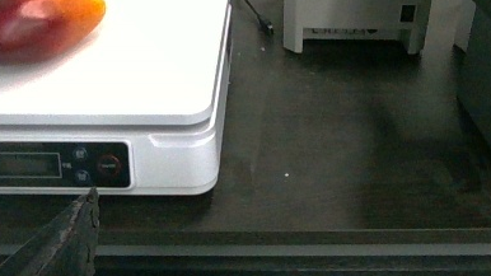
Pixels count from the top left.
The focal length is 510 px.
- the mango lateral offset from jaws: left: 18.6 cm
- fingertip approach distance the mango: 29.6 cm
